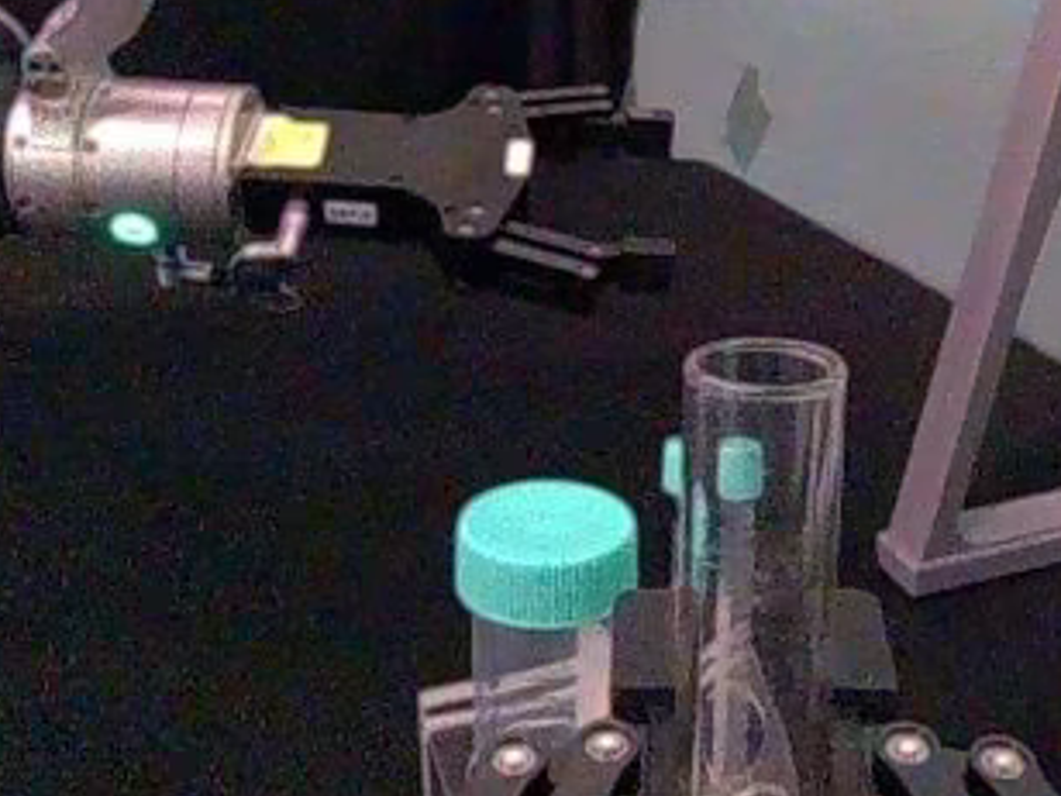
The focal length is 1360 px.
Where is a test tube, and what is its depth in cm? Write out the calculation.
Pixel: (735, 439)
Endpoints: (695, 619), (822, 625)
Apparent size = √((822 - 695)² + (625 - 619)²) = 127 px
Actual size ≈ 1.3 cm
Depth = focal length · actual size / apparent size = 1360 · 1.3 / 127 = 13.9 cm
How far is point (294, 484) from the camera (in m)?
0.528
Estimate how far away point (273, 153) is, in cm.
46.1
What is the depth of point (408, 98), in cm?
108.5
